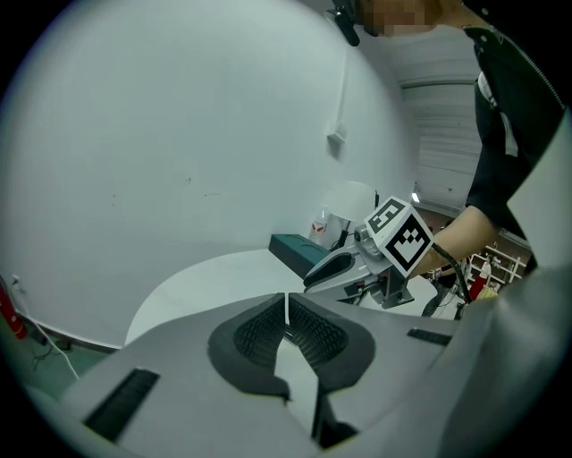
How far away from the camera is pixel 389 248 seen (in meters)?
0.13

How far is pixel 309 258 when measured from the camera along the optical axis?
15.09 inches

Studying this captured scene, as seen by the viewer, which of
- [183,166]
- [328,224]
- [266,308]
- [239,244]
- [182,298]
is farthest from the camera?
[328,224]

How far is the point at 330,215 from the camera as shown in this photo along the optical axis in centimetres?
67.9

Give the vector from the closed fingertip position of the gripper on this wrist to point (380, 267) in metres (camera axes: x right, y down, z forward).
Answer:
(0.112, -0.005, 0.035)

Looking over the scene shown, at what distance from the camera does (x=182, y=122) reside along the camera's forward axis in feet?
0.89

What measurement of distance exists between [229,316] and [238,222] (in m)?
0.41

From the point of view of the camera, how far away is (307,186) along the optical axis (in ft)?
1.81

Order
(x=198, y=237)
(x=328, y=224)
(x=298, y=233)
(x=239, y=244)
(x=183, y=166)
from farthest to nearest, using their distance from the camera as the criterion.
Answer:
(x=328, y=224) → (x=298, y=233) → (x=239, y=244) → (x=198, y=237) → (x=183, y=166)

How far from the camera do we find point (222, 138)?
0.34 metres

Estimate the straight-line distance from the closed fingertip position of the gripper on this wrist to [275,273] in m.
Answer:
0.30

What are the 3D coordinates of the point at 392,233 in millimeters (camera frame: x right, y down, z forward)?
(118, 4, 124)

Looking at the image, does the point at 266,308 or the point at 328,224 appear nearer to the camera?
the point at 266,308

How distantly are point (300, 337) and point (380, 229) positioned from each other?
0.15 meters

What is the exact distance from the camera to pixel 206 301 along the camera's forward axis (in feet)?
0.75

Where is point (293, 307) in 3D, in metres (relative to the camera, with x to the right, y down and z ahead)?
(0.007, 0.061, 0.096)

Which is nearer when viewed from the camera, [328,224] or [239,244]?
[239,244]

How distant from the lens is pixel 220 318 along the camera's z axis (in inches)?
2.59

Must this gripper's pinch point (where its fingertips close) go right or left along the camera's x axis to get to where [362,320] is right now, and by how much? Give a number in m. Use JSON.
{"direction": "right", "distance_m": 0.036}

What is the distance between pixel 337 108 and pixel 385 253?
0.71m

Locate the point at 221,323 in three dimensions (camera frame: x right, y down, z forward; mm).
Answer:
(-35, 52, 62)

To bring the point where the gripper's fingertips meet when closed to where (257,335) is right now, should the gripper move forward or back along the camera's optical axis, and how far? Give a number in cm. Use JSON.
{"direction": "back", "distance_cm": 3.9}

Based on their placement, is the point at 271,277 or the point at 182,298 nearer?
the point at 182,298

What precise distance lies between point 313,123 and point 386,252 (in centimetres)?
57.3

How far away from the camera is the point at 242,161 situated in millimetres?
399

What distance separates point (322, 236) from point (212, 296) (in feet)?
1.63

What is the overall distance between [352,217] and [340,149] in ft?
1.15
